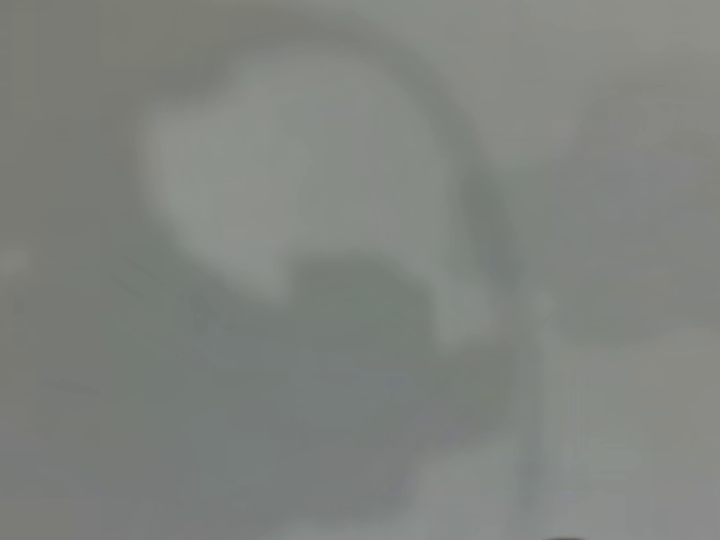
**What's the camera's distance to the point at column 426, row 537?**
26.9 centimetres

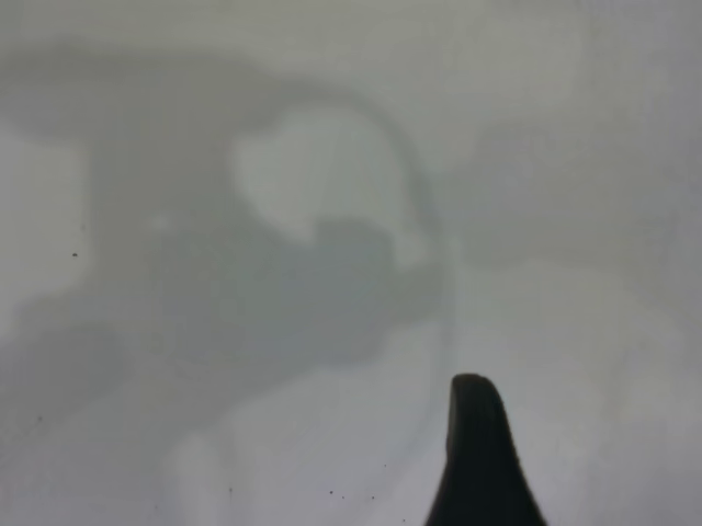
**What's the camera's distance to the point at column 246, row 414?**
25.9 centimetres

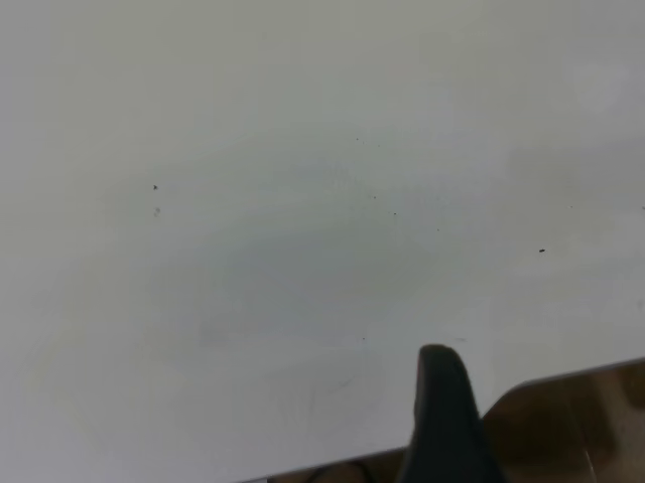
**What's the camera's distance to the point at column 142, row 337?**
44.1 centimetres

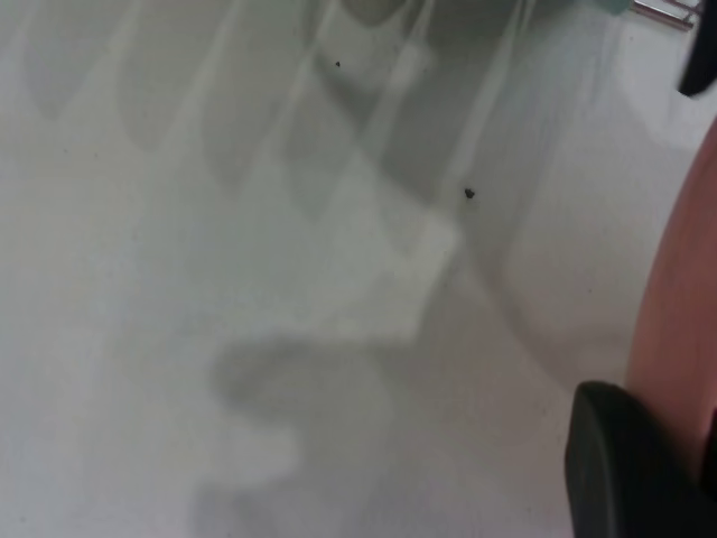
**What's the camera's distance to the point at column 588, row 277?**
30.2 centimetres

